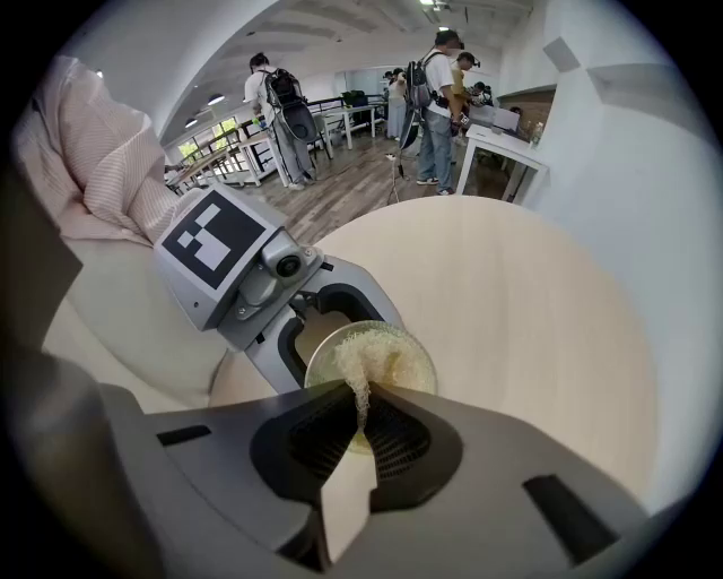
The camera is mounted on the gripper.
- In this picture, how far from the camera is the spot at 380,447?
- around 8.5 cm
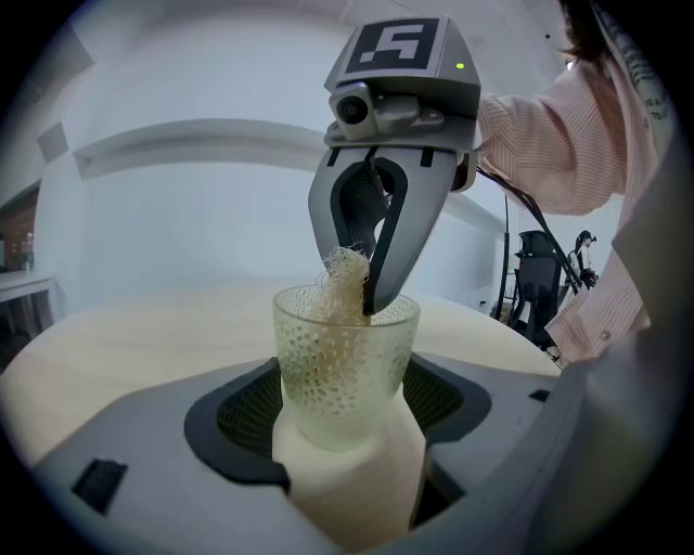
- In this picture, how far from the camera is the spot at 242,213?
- around 69.0 cm
